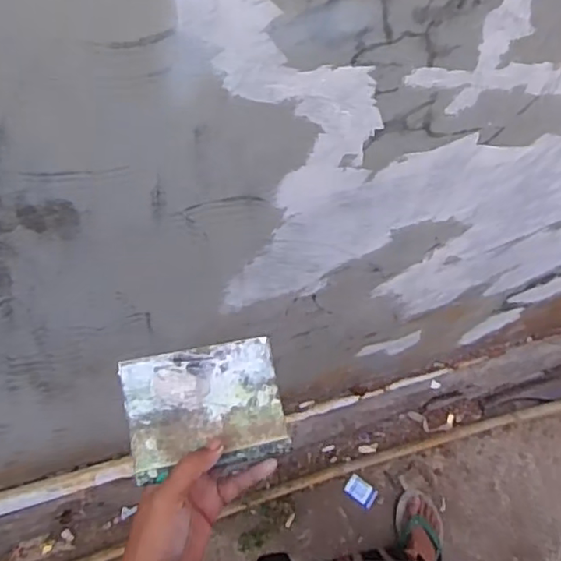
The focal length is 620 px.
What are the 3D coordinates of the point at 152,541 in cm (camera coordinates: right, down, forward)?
(-8.6, 17.5, 42.9)

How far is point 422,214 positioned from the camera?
0.738 metres

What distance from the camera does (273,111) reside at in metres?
0.486

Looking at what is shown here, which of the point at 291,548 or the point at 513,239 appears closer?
the point at 513,239

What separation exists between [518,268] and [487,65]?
0.579m

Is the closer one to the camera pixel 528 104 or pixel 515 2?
pixel 515 2

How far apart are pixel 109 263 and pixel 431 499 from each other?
1078mm

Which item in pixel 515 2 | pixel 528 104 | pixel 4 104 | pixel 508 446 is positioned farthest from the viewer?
pixel 508 446

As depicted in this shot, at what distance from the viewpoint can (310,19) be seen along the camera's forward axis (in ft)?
1.348

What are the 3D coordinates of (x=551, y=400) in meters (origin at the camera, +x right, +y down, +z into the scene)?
(0.648, 0.283, 1.511)

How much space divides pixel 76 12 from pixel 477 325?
1103 millimetres

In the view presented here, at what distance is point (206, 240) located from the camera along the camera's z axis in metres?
0.647

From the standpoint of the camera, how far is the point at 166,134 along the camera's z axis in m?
0.475

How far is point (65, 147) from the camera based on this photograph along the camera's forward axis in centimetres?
45.6

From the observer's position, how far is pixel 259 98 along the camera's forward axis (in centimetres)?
46.8

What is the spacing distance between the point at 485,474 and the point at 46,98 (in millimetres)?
1359

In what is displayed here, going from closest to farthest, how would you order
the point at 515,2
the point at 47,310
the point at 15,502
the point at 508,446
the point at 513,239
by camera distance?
the point at 515,2, the point at 47,310, the point at 513,239, the point at 15,502, the point at 508,446

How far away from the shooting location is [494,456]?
4.860 feet

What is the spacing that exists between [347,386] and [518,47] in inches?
40.02

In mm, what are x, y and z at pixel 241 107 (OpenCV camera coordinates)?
(-30, -134, 472)

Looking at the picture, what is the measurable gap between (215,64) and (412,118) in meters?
0.209

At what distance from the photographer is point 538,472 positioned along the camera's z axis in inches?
58.01

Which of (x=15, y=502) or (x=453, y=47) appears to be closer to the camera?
(x=453, y=47)
